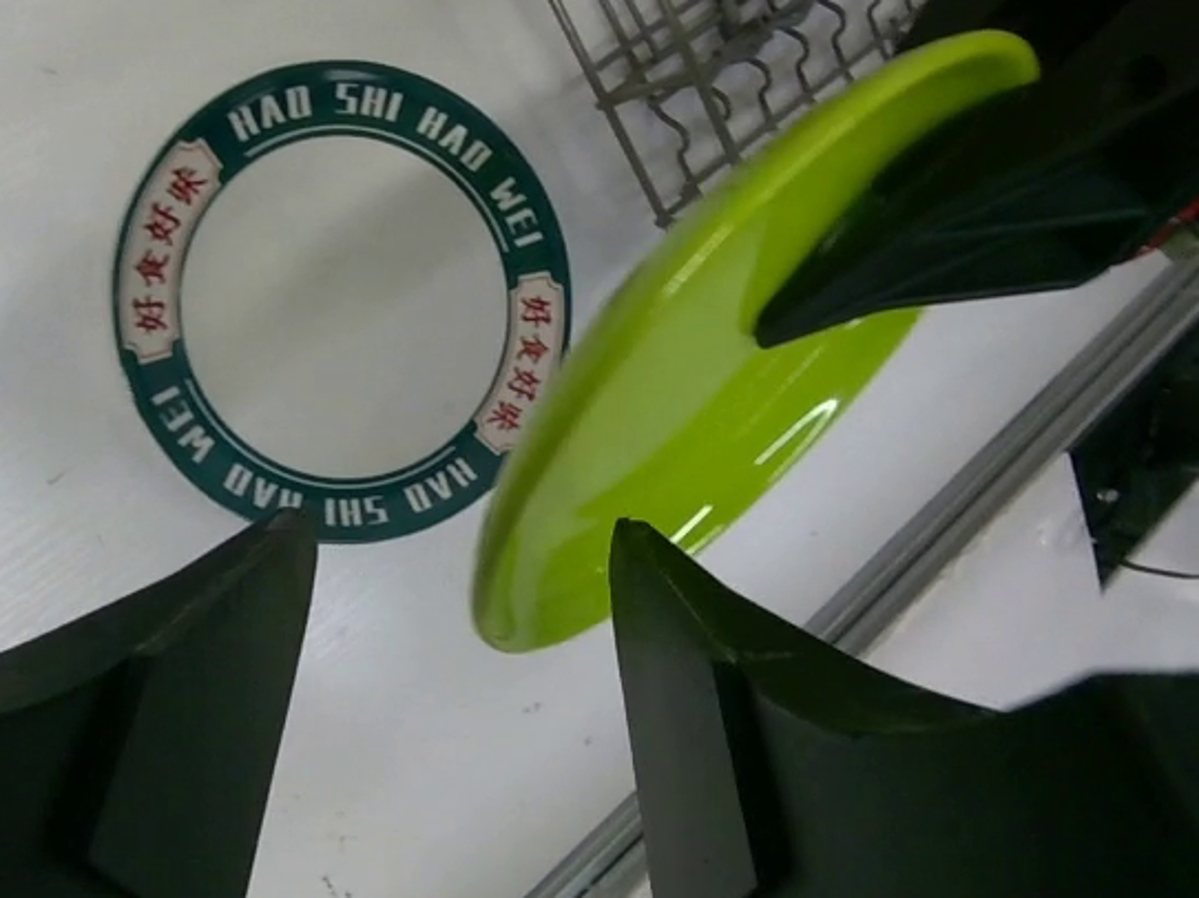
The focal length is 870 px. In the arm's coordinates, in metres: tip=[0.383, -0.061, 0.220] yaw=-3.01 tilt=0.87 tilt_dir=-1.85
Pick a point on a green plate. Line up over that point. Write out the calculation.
Green plate: pixel (671, 419)
Where the gripper would land: (252, 432)
Offset right in the image ~ 0.066 m
Offset up in the image ~ 0.016 m
Image right, in the arm's axes = (cos(yaw), sin(yaw)) = (cos(-3.01), sin(-3.01)) = (-0.991, -0.131)
Image up, in the arm's axes = (-sin(yaw), cos(yaw)) = (0.131, -0.991)
Move = offset right * image right + offset up * image up = 0.066 * (-0.991, -0.131) + 0.016 * (0.131, -0.991) = (-0.063, -0.025) m
Goal = tip + move = (0.383, -0.061) + (-0.063, -0.025) = (0.320, -0.086) m
Distance to move = sqrt((-0.063)**2 + (-0.025)**2) = 0.068 m
Lined up before the move (within 0.02 m)? 0.068 >= 0.02, so no
